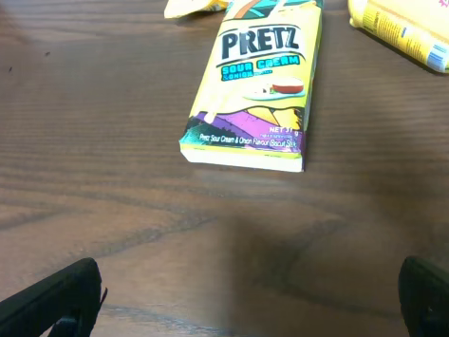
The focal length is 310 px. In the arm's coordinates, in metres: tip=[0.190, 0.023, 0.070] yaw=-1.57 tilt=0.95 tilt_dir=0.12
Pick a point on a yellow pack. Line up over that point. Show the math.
Yellow pack: at (249, 118)
Going straight down, the gripper lands at: (267, 307)
Offset right in the picture ≈ -0.006 m
Offset up in the picture ≈ 0.105 m
Picture right, in the arm's axes = (cos(yaw), sin(yaw)) = (cos(-1.57), sin(-1.57)) = (0.001, -1.000)
Picture up, in the arm's axes = (-sin(yaw), cos(yaw)) = (1.000, 0.001)
Move = offset right * picture right + offset up * picture up = -0.006 * (0.001, -1.000) + 0.105 * (1.000, 0.001) = (0.105, 0.006) m
New position = tip + move = (0.190, 0.023) + (0.105, 0.006) = (0.295, 0.029) m
Distance to move = sqrt(0.105^2 + 0.006^2) = 0.105 m
Lined up before moving (within 0.02 m)? 0.105 >= 0.02, so no
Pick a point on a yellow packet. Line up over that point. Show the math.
Yellow packet: at (440, 29)
Going straight down, the gripper lands at: (267, 307)
Offset right in the picture ≈ 0.117 m
Offset up in the picture ≈ 0.159 m
Picture right, in the arm's axes = (cos(yaw), sin(yaw)) = (cos(-1.57), sin(-1.57)) = (0.001, -1.000)
Picture up, in the arm's axes = (-sin(yaw), cos(yaw)) = (1.000, 0.001)
Move = offset right * picture right + offset up * picture up = 0.117 * (0.001, -1.000) + 0.159 * (1.000, 0.001) = (0.159, -0.117) m
New position = tip + move = (0.190, 0.023) + (0.159, -0.117) = (0.349, -0.094) m
Distance to move = sqrt(0.159^2 + (-0.117)^2) = 0.197 m
Lined up before moving (within 0.02 m)? 0.197 >= 0.02, so no
